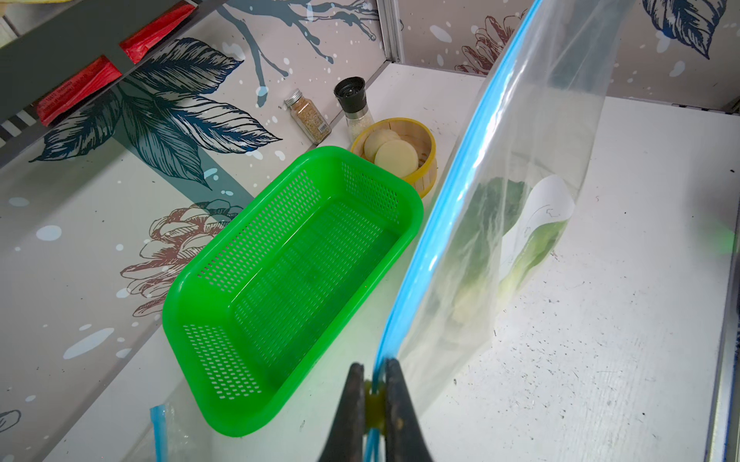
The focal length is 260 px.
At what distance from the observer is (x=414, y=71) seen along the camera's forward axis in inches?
27.52

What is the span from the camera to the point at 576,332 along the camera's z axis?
1.097 ft

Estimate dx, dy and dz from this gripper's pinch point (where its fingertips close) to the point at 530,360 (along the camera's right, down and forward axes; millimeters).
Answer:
(207, 111, 236)

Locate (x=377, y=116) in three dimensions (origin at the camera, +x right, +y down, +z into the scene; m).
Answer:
(0.023, -0.255, 0.643)

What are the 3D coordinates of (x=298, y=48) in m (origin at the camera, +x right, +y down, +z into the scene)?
(-0.158, -0.376, 0.587)

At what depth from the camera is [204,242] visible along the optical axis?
55.5 centimetres

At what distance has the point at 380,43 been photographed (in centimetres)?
78.3

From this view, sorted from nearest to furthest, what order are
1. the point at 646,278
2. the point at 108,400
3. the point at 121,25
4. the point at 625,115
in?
1. the point at 121,25
2. the point at 646,278
3. the point at 108,400
4. the point at 625,115

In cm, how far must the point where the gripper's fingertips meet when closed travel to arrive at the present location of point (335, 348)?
32.9

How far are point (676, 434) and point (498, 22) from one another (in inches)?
28.15

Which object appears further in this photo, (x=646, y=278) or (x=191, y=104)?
(x=191, y=104)

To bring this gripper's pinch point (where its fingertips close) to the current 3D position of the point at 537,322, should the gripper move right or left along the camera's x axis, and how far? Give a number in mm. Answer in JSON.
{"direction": "right", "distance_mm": 228}

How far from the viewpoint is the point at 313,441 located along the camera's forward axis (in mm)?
343

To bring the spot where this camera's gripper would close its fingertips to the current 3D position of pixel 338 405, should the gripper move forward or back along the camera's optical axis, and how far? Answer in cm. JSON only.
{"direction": "back", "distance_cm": 2.2}

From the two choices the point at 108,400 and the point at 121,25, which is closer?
the point at 121,25

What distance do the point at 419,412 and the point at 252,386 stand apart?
23.4 centimetres

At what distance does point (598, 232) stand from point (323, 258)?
1.431ft

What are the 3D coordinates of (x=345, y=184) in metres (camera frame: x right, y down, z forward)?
(-0.046, -0.076, 0.511)

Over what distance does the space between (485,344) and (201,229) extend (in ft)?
1.84

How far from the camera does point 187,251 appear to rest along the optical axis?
535 mm

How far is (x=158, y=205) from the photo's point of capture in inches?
18.69

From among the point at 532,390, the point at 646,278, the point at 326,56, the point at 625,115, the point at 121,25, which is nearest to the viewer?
the point at 121,25

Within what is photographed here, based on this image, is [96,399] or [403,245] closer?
[403,245]

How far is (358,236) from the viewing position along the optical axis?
1.577ft

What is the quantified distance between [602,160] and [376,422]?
561 millimetres

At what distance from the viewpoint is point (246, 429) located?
11.14 inches

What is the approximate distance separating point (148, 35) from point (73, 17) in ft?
0.20
